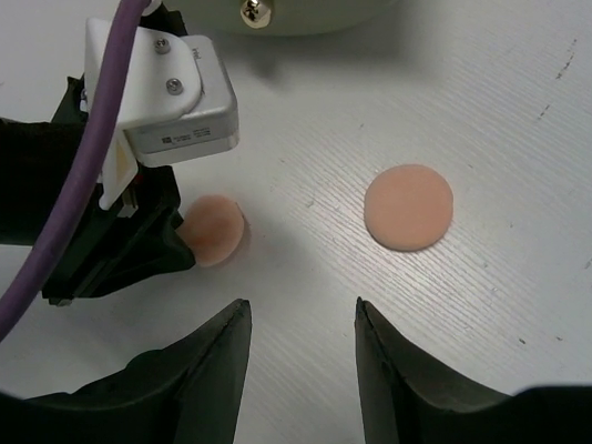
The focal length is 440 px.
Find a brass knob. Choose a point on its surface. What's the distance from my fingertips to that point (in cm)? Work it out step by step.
Where the fingertips would meet: pixel (302, 310), depth ~ 14.9 cm
Brass knob: pixel (255, 21), depth ~ 27.9 cm
Forward = object depth - fingertip depth = 27.9 - 14.9 = 13.0 cm
Right of the fingertips ~ -3.6 cm
Down from the fingertips ~ -17.2 cm
Straight-line distance = sqrt(forward**2 + right**2 + down**2) = sqrt(13.0**2 + (-3.6)**2 + (-17.2)**2) = 21.9 cm
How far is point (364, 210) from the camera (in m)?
0.300
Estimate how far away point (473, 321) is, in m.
0.276
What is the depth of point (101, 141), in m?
0.134
